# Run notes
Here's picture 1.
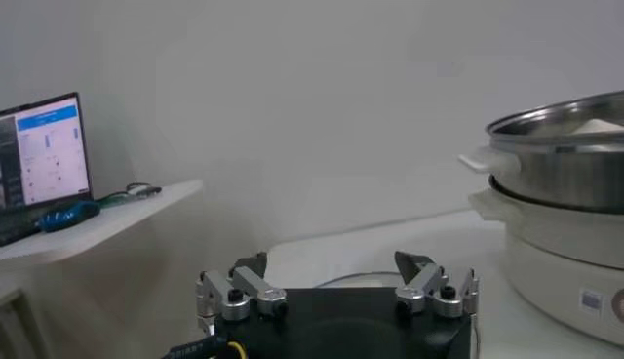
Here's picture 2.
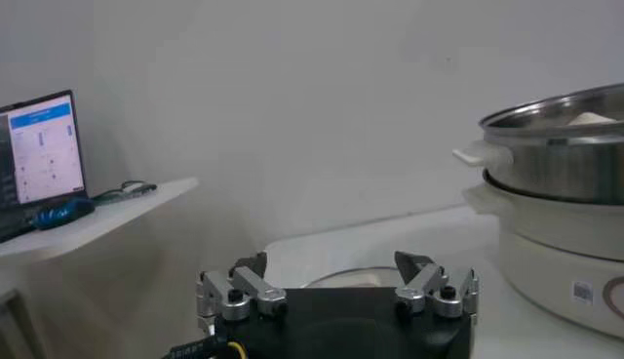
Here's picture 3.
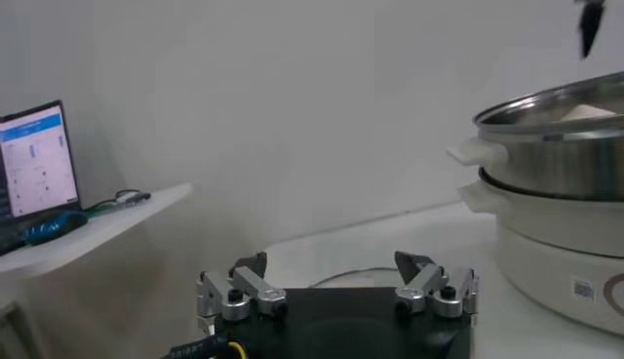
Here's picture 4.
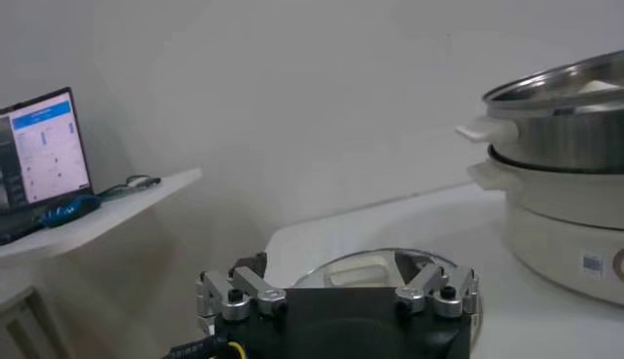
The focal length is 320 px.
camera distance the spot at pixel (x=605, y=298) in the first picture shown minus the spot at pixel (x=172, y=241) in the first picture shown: -54 cm
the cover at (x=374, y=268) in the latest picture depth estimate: 41 cm
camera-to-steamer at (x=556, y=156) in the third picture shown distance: 29 cm
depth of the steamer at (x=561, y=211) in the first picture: 31 cm
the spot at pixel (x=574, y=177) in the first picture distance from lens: 29 cm
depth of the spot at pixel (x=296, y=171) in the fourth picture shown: 77 cm
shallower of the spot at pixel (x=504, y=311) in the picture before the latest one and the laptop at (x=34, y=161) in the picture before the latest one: the spot at pixel (x=504, y=311) in the picture before the latest one
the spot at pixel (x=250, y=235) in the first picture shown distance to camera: 81 cm
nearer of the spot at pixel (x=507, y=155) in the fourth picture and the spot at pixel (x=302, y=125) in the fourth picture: the spot at pixel (x=507, y=155) in the fourth picture
